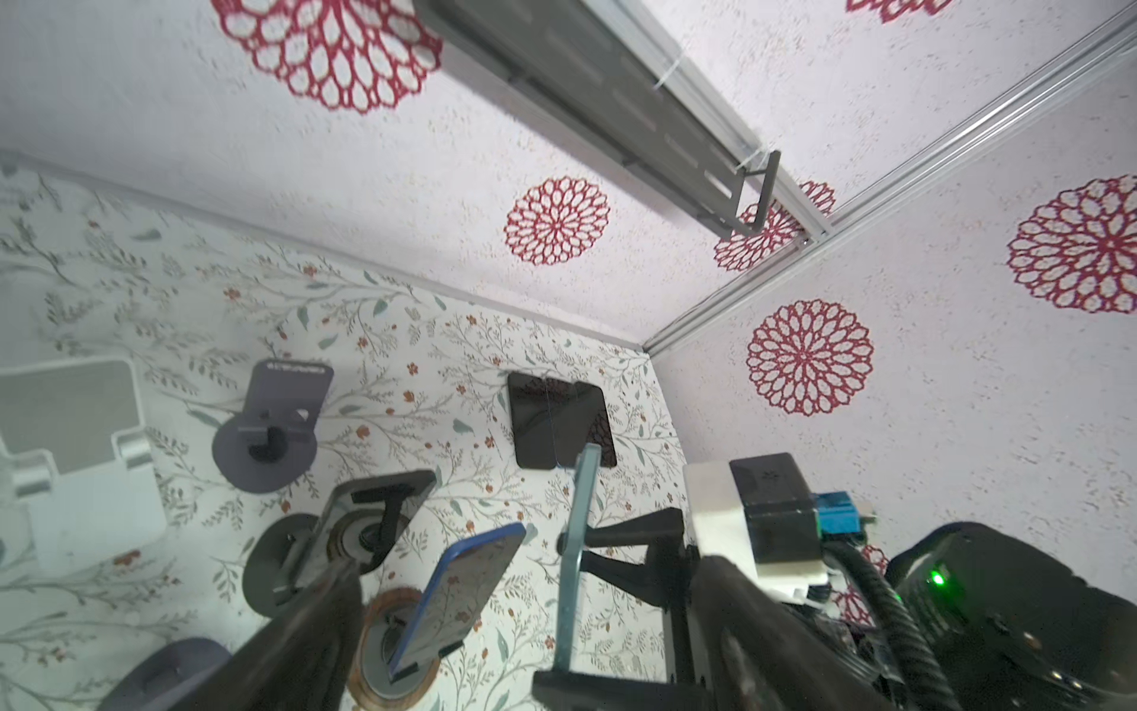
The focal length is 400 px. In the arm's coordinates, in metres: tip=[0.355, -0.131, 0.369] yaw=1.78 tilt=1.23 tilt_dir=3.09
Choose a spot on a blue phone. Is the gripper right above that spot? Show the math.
Blue phone: pixel (458, 591)
Spot straight below the gripper: (282, 655)
Error right in the image ≈ 0.079 m
Error up in the image ≈ 0.032 m
Image right, in the arm's axes = (cos(yaw), sin(yaw)) = (cos(1.78), sin(1.78)) = (-0.208, 0.978)
Image up, in the arm's axes = (-sin(yaw), cos(yaw)) = (-0.978, -0.208)
Move = error right × image right + error up × image up = 0.079 × (-0.208, 0.978) + 0.032 × (-0.978, -0.208) = (-0.048, 0.071) m
New position = tip + move = (0.355, -0.131) + (-0.048, 0.071) = (0.307, -0.060) m
Distance to move = √((-0.048)² + 0.071²) = 0.086 m
Lined up (within 0.02 m)? 0.086 ≥ 0.02, so no
